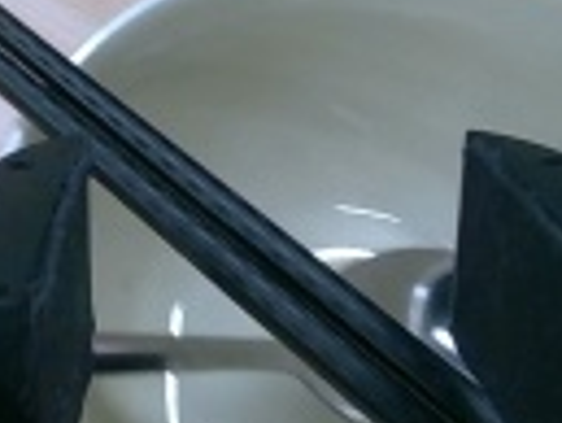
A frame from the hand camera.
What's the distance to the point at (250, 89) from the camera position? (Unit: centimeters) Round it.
roughly 17 cm
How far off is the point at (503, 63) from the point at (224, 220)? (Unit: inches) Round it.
roughly 3 in
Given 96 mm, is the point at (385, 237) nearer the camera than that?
no
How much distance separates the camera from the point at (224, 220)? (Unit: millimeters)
roughly 105 mm
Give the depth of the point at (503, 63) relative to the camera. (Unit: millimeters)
roughly 166 mm
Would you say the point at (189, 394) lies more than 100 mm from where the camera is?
yes
